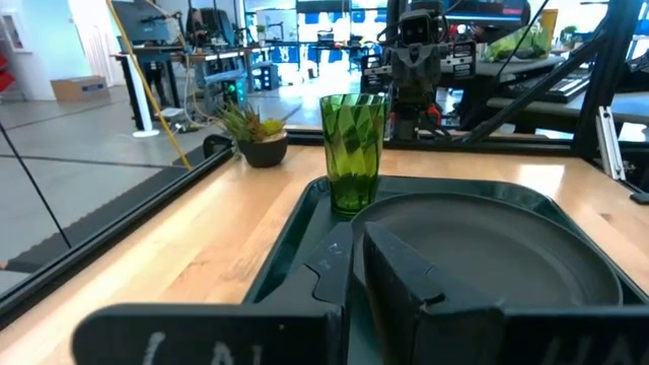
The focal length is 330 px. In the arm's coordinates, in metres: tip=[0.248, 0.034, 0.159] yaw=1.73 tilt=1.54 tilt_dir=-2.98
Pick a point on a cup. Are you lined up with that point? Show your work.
Cup: at (352, 112)
Spot straight below the gripper: below the picture
Offset right in the picture ≈ 0.021 m
Offset up in the picture ≈ 0.319 m
Picture right, in the arm's axes = (cos(yaw), sin(yaw)) = (cos(1.73), sin(1.73)) = (-0.159, 0.987)
Picture up, in the arm's axes = (-sin(yaw), cos(yaw)) = (-0.987, -0.159)
Move = offset right × picture right + offset up × picture up = 0.021 × (-0.159, 0.987) + 0.319 × (-0.987, -0.159) = (-0.318, -0.030) m
Goal = tip + move = (0.248, 0.034) + (-0.318, -0.030) = (-0.070, 0.004) m
Length of the move = √((-0.318)² + (-0.030)²) = 0.319 m
Lined up (within 0.02 m)? 0.319 ≥ 0.02, so no
